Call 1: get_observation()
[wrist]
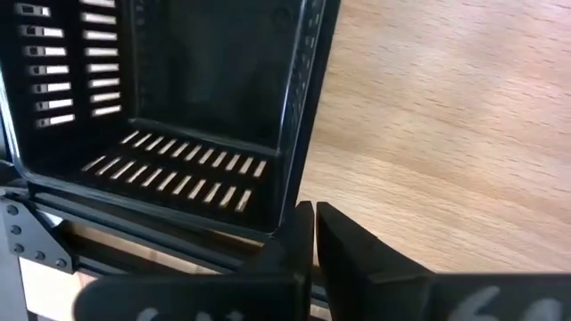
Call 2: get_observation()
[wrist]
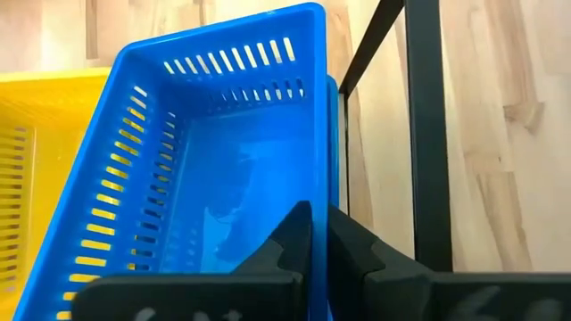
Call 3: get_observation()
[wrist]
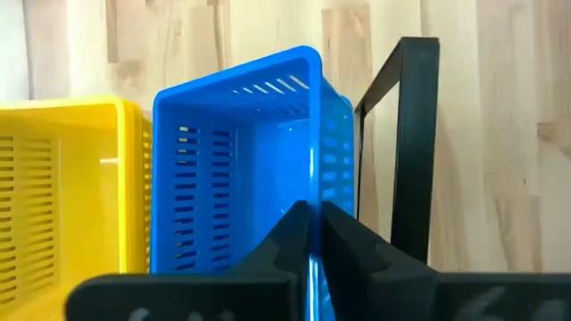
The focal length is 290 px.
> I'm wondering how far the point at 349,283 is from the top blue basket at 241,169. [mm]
168 millimetres
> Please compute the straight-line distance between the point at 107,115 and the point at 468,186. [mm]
333 millimetres
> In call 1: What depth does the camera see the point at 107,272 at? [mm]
267 millimetres
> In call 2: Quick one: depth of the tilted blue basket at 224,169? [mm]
181 millimetres
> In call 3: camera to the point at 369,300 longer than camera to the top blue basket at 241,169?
no
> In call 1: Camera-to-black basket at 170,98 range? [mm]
201 millimetres
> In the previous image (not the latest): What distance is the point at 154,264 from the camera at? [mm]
159 millimetres
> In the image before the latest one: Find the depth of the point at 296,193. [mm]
162 millimetres
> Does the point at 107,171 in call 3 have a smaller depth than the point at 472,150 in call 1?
no
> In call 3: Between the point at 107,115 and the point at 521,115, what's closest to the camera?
the point at 107,115
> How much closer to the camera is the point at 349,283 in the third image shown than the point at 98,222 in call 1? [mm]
179 millimetres
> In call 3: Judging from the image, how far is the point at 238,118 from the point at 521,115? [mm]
275 millimetres
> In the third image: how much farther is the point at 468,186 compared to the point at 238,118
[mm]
71 millimetres
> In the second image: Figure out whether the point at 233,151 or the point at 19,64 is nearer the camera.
the point at 233,151
